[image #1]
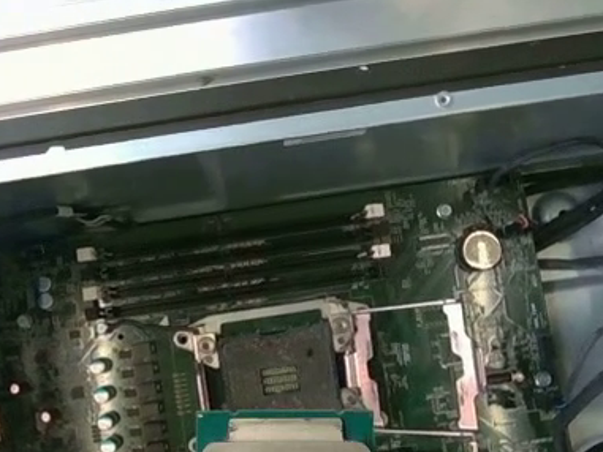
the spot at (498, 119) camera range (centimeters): 24
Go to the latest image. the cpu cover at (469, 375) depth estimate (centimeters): 33
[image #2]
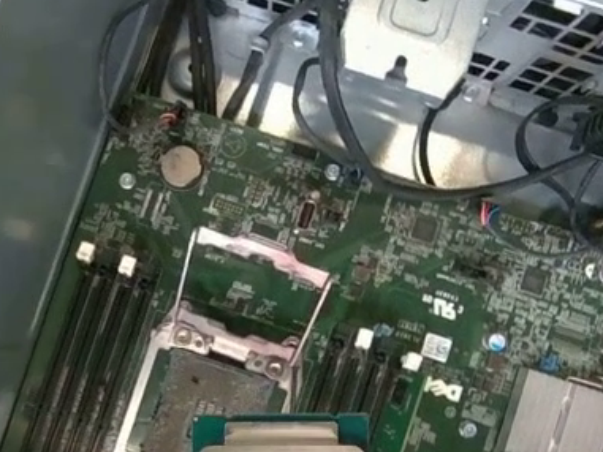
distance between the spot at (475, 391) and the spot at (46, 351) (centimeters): 21
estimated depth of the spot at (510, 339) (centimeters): 31
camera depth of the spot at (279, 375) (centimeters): 29
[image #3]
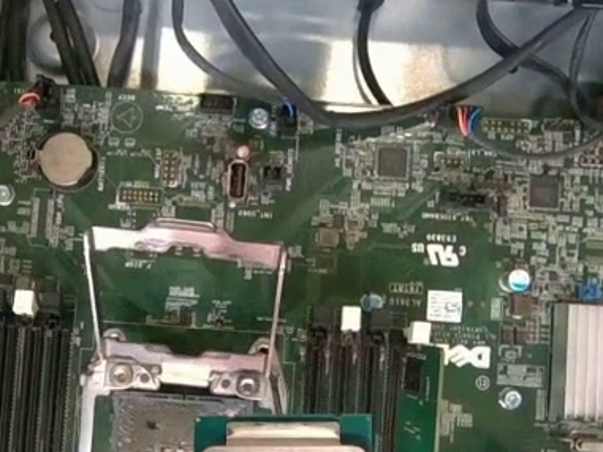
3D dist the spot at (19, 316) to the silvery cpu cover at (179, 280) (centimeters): 6
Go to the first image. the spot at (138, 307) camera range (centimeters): 32
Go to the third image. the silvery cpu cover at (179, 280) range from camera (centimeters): 23
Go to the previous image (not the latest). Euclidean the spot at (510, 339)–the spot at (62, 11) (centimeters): 24
